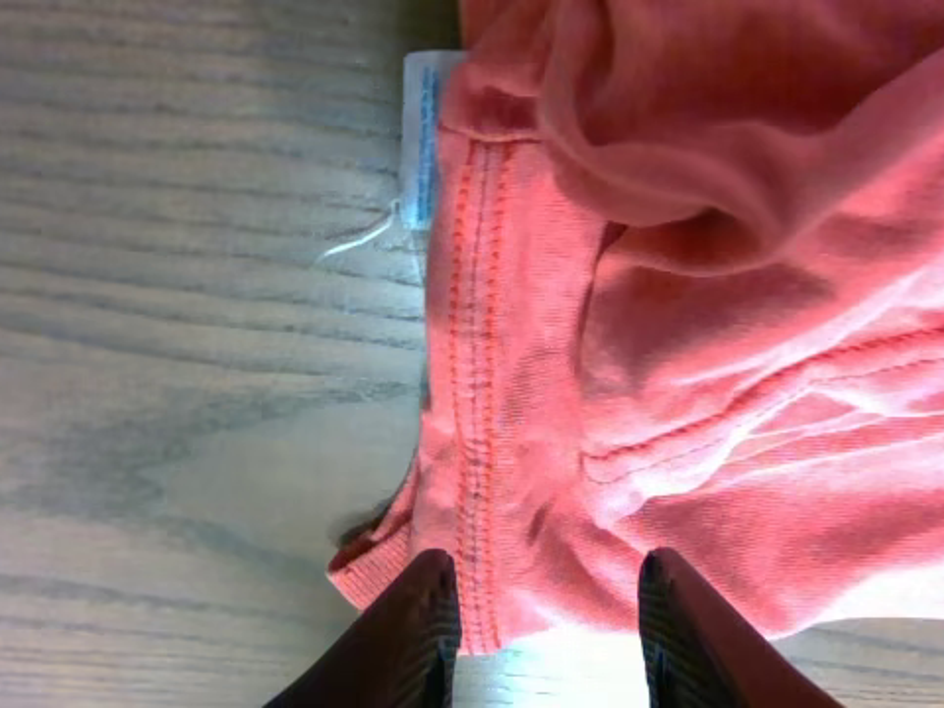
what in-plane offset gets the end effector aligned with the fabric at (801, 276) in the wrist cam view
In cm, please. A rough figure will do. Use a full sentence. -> To face the fabric head-on, the hand should translate 4 centimetres right and 4 centimetres up.
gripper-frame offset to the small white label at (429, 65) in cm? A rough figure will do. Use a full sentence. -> To land the fingertips on the small white label, translate the gripper 2 centimetres left, 7 centimetres up and 5 centimetres forward.
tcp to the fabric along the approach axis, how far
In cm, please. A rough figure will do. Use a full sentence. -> Counting only the direction the gripper points, the fabric is ahead of the jaw tips by 3 centimetres.
